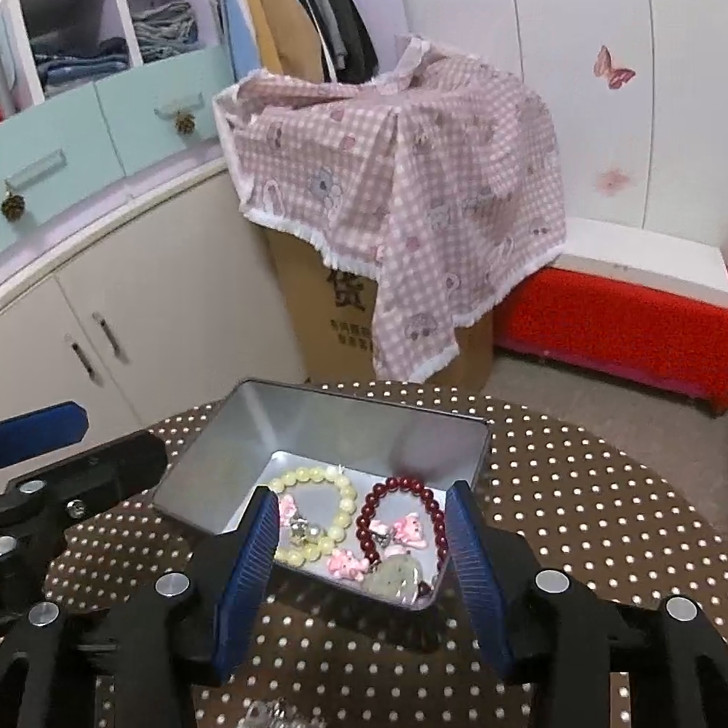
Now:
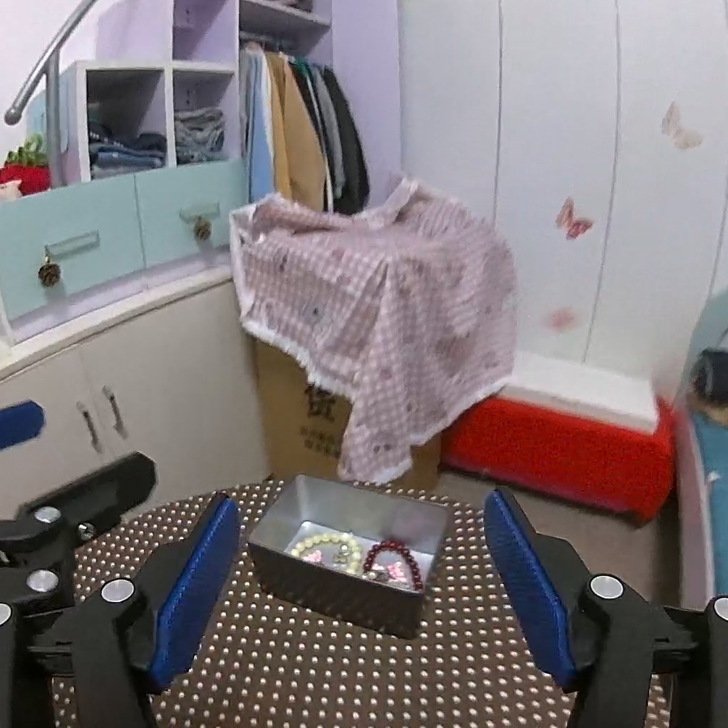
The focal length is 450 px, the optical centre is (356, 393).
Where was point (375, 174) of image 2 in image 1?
[382, 44]
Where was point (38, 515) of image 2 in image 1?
on the gripper
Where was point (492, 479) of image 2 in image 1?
[553, 363]
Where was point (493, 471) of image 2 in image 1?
[555, 353]
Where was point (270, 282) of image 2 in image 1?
[269, 162]
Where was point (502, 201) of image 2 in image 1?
[529, 53]
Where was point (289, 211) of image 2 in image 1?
[280, 85]
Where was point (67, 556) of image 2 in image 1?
on the gripper
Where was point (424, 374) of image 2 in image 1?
[462, 243]
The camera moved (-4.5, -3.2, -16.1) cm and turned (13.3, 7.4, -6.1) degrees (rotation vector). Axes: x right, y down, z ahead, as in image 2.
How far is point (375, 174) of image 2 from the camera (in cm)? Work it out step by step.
Same point in image 1: (382, 44)
Lens distortion: too large to triangulate
Depth: about 149.0 cm
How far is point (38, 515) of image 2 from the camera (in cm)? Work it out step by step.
Same point in image 1: it moves with the camera, so can't triangulate
Depth: about 9.7 cm
